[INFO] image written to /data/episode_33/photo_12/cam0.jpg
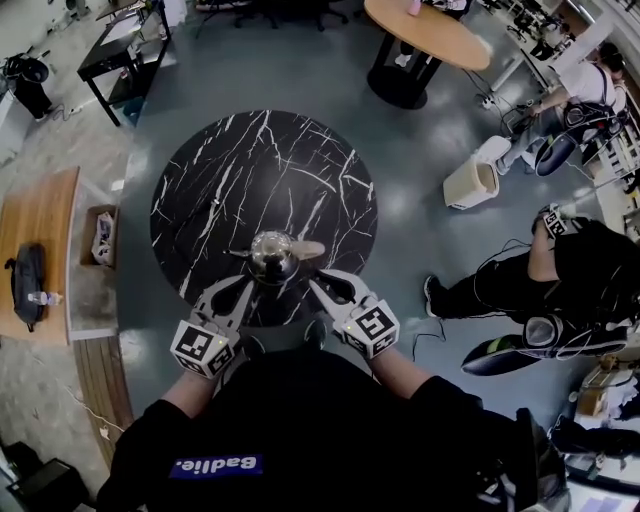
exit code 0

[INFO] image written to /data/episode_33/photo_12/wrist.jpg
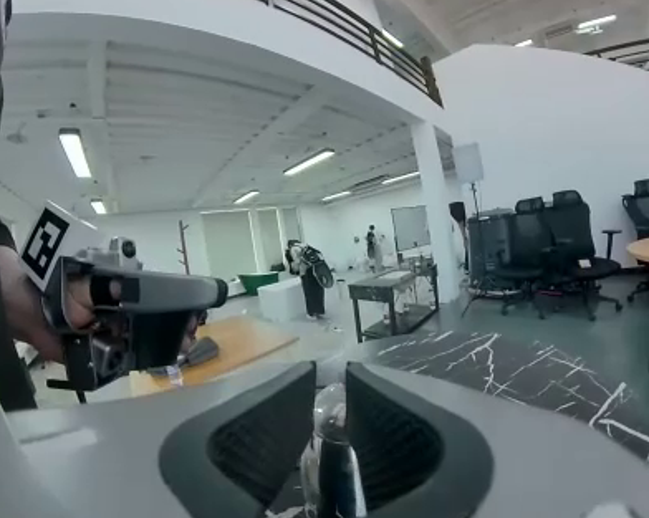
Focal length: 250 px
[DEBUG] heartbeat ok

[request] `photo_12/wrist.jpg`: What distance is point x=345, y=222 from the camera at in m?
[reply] roughly 6.42 metres
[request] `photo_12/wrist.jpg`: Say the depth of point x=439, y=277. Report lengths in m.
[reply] roughly 3.00 metres
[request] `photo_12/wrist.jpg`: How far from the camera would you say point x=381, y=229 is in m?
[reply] roughly 6.09 metres
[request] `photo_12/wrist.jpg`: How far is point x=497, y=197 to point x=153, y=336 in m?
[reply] roughly 3.98 metres
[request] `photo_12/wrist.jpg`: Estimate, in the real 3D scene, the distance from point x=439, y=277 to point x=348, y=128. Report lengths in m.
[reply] roughly 2.47 metres
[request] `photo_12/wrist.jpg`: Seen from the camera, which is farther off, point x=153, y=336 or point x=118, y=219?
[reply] point x=118, y=219
